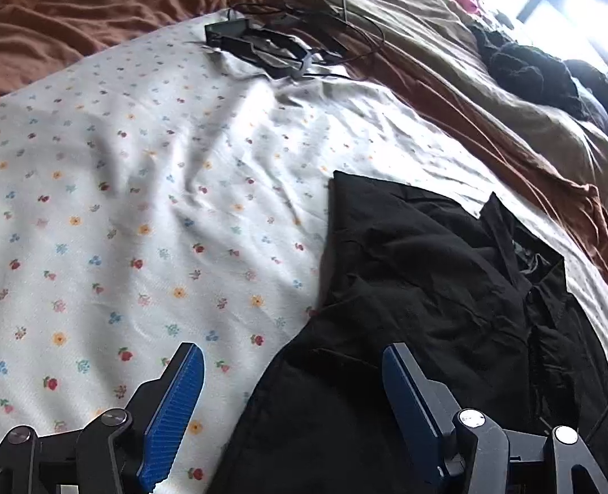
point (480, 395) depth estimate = 20.8 cm
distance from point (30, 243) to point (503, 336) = 34.3 cm
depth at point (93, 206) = 19.1 cm
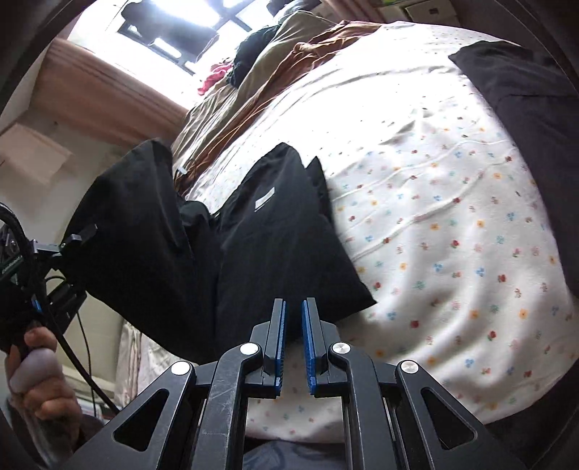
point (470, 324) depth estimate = 11.9 cm
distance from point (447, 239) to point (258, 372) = 17.2 cm
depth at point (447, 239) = 15.5 cm
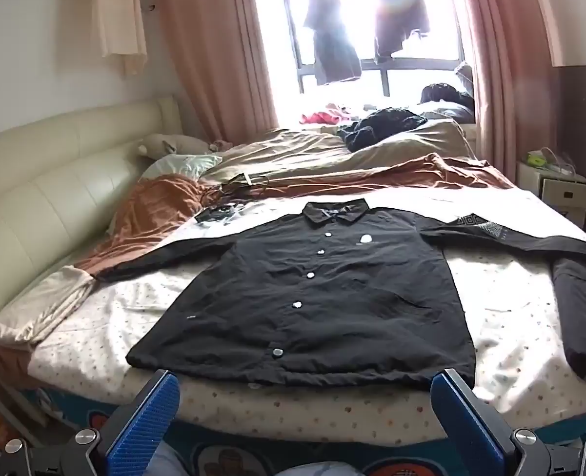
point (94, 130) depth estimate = 121.2 cm
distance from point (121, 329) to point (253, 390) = 30.7 cm
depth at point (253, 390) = 31.0 cm
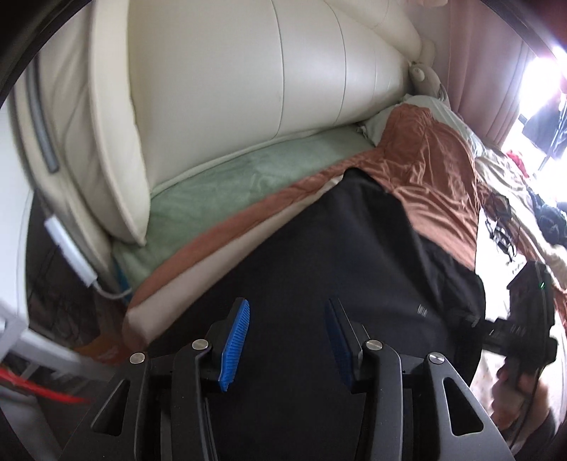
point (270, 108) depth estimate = 30.0 cm
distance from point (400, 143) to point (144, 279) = 68.7 cm
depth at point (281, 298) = 13.8 cm
